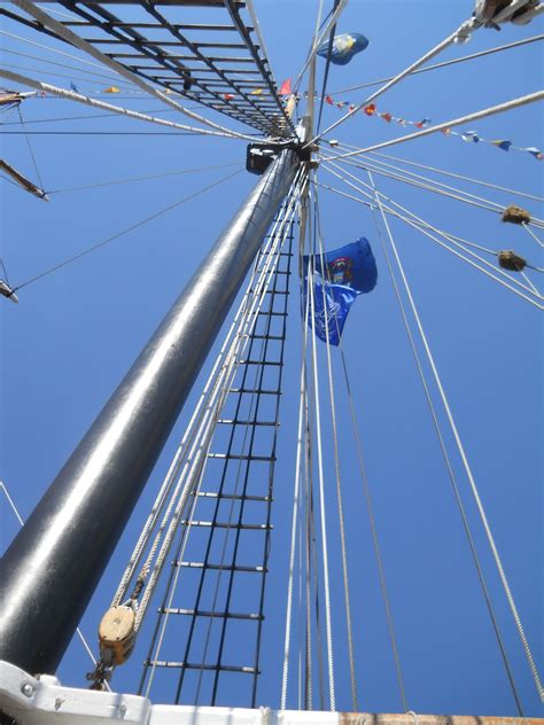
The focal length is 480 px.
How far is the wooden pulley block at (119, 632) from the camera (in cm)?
159.5
